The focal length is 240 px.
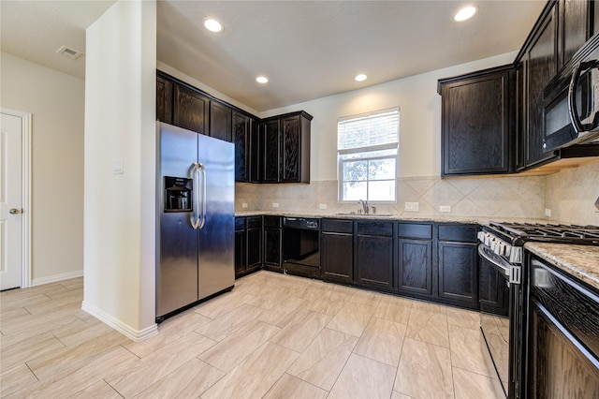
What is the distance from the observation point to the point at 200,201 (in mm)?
2449

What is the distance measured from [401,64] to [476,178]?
1691mm

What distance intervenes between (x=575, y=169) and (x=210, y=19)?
11.8ft

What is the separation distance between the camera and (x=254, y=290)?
2.93 metres

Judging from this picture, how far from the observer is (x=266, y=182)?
413 centimetres

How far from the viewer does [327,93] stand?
3.84 metres

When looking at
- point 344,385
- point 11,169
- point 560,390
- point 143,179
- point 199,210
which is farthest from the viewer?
point 11,169

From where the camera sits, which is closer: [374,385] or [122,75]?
[374,385]

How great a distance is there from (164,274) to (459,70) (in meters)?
4.08

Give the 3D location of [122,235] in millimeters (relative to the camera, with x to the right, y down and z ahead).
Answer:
(-1531, 311, 2057)

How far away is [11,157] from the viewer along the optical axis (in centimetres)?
296

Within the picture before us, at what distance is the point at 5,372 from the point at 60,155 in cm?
287

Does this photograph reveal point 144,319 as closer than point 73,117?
Yes

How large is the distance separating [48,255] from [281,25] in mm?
4144

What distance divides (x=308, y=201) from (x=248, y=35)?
247 centimetres

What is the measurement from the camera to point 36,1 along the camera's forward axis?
2098mm

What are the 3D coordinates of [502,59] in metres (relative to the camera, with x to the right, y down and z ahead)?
(2.39, -1.65, 2.81)

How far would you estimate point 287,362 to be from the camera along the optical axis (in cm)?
164

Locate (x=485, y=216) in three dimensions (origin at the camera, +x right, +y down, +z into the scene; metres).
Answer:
(2.19, 0.20, 2.80)

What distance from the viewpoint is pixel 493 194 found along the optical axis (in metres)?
2.82

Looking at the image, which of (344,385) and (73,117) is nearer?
(344,385)

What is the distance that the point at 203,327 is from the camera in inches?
82.4

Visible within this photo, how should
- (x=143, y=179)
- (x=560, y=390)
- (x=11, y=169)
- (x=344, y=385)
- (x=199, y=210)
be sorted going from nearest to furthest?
(x=560, y=390) < (x=344, y=385) < (x=143, y=179) < (x=199, y=210) < (x=11, y=169)
